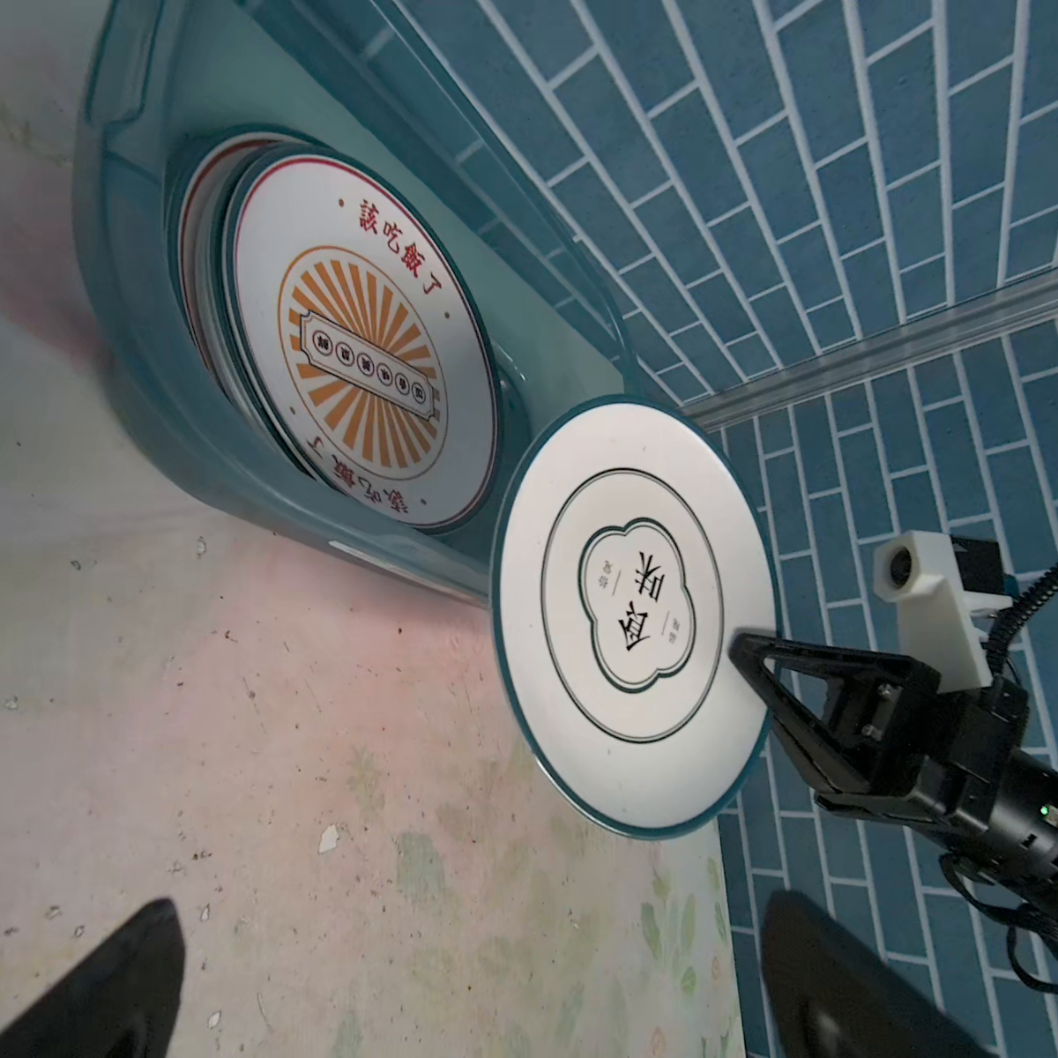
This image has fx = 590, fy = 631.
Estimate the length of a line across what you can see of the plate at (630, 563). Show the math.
Physical size ≈ 17.5 cm
Opposite edges: (618, 831), (647, 404)
Apparent size = √((647 − 618)² + (831 − 404)²) = 428 px
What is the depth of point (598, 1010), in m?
0.42
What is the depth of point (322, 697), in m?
0.28
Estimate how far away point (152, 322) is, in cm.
16.3
